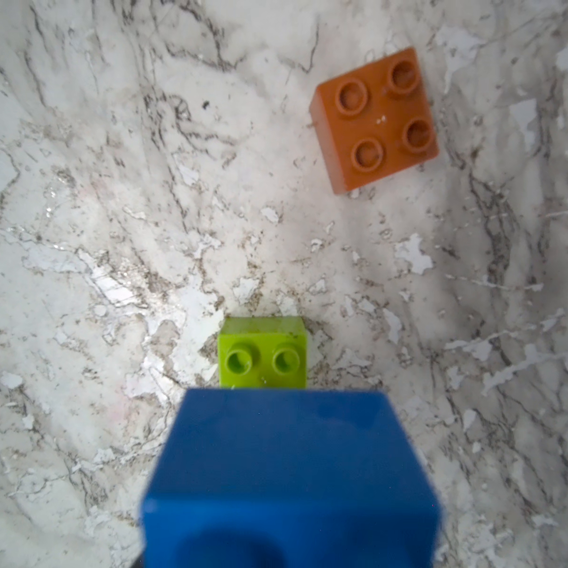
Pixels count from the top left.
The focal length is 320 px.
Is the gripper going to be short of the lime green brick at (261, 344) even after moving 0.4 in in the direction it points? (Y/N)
Y

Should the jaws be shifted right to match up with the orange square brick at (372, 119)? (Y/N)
Y

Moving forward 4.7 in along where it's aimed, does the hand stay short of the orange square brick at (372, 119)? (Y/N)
N

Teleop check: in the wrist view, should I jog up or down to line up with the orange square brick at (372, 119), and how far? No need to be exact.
up by 3 in

